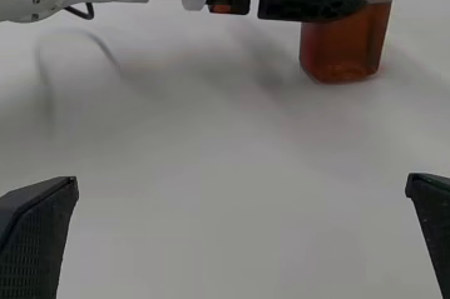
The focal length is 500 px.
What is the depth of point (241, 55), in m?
0.419
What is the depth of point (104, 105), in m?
0.366
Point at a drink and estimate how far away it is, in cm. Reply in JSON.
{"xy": [341, 50], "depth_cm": 36.6}
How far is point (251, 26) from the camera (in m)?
0.456
